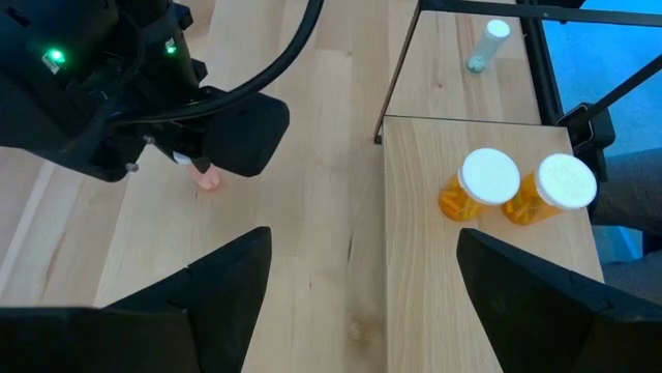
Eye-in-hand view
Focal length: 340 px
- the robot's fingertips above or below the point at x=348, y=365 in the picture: Above.
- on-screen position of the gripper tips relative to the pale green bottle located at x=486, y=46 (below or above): Below.
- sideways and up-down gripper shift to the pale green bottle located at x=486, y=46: Right: 16.8 centimeters / up: 8.1 centimeters.
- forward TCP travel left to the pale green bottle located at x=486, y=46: 32.9 centimeters.
